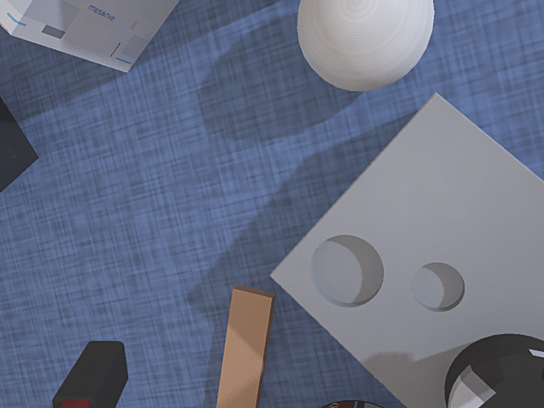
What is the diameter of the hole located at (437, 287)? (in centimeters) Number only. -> 1.5
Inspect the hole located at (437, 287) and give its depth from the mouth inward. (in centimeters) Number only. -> 0.4
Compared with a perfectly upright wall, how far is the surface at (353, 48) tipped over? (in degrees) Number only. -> 53
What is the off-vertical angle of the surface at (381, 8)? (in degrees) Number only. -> 68
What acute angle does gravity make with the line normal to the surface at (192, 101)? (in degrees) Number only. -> 0
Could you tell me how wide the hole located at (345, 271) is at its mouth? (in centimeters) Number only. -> 2.3
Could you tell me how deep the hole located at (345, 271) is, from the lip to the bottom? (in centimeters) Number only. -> 0.5
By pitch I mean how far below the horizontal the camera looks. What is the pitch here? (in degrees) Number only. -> 73
